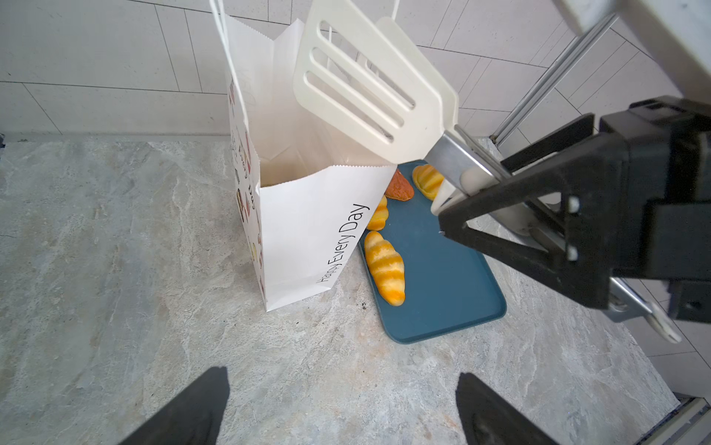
Seen from the camera, the spot at pixel x=359, y=382 lies at a depth of 0.370 m.
Between the spot at pixel x=504, y=168 and the spot at pixel x=629, y=126, the object deeper in the scene is the spot at pixel x=504, y=168.
In camera coordinates, the spot at pixel x=578, y=168 has a depth of 0.097 m.
The spot at pixel x=501, y=408 appears at a camera distance of 0.071 m.
The spot at pixel x=437, y=201 is at a depth of 0.159 m.
